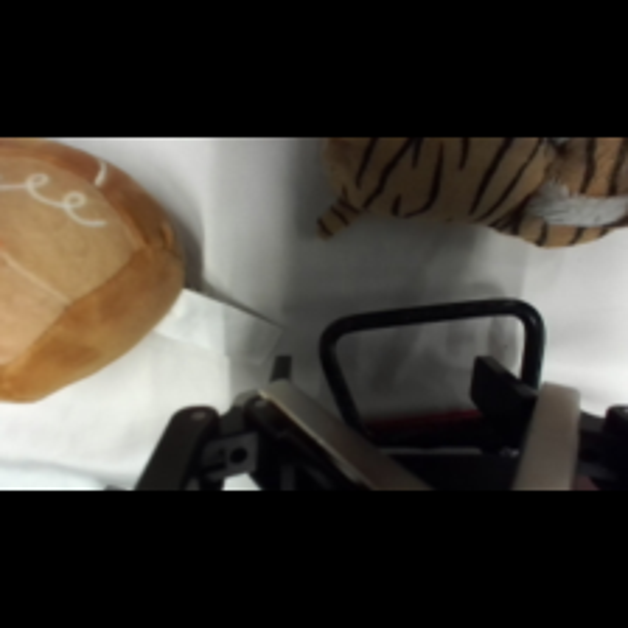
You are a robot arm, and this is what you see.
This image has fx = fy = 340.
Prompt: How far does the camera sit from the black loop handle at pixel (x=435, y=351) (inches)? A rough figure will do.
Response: It's roughly 8 in from the lens.

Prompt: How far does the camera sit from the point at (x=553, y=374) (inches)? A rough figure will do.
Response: It's roughly 8 in from the lens.

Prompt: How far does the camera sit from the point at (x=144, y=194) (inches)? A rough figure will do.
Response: It's roughly 5 in from the lens.

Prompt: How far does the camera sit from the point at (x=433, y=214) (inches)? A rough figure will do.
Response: It's roughly 5 in from the lens.

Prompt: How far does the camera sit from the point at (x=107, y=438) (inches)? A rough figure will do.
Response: It's roughly 8 in from the lens.

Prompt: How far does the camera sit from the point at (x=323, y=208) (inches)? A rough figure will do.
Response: It's roughly 7 in from the lens.

